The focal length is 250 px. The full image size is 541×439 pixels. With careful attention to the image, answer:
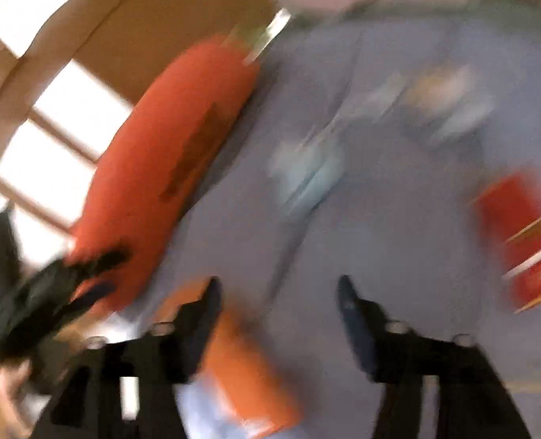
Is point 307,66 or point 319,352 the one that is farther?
point 307,66

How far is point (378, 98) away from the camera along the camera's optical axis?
0.821 ft

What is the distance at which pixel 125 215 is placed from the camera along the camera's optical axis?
0.250m

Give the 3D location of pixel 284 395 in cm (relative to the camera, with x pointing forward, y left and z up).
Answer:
(15.5, -0.9, -13.8)

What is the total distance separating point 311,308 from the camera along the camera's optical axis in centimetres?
18.3

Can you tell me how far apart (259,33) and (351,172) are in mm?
669

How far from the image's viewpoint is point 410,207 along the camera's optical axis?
0.175m

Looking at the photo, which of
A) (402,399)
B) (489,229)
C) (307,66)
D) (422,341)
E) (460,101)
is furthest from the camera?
(307,66)

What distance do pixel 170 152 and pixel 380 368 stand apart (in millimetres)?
290

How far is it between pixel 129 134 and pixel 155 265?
0.573 ft

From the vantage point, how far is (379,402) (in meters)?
0.119

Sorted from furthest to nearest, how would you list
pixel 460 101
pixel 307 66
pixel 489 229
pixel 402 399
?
pixel 307 66 > pixel 460 101 > pixel 489 229 > pixel 402 399

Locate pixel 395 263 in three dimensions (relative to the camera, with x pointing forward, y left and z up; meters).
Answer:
(0.163, -0.093, -0.033)

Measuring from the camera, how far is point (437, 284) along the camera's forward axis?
13.8cm

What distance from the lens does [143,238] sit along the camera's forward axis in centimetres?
27.2

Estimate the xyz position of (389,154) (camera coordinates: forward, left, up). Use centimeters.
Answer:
(20.8, -11.2, 6.2)

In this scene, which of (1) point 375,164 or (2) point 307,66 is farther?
(2) point 307,66

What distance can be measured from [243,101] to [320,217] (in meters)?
0.249

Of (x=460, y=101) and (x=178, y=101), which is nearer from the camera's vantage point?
(x=460, y=101)

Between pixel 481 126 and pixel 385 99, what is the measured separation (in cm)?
12.0

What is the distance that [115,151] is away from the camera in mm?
247

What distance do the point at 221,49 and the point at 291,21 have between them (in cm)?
39.4

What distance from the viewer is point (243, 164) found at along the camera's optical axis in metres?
0.321
